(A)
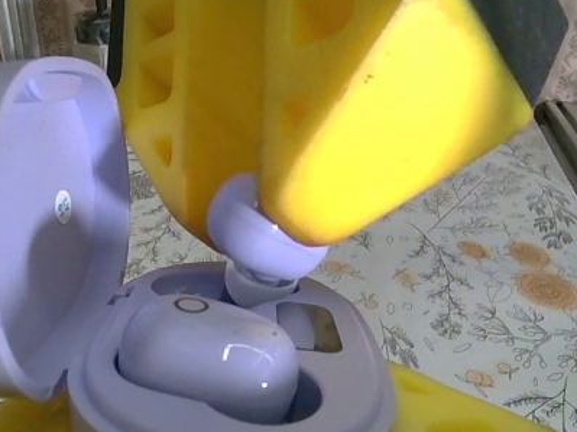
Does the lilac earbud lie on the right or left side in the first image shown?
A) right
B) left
B
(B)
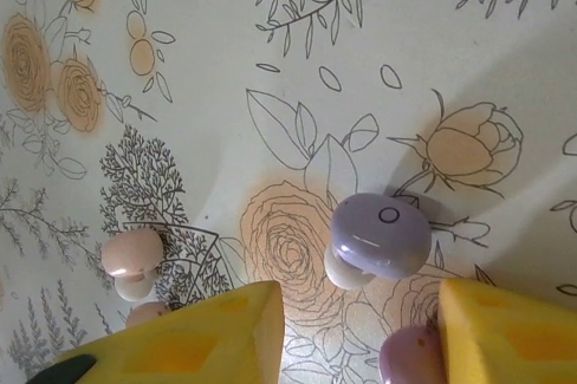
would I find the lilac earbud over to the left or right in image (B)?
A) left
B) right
B
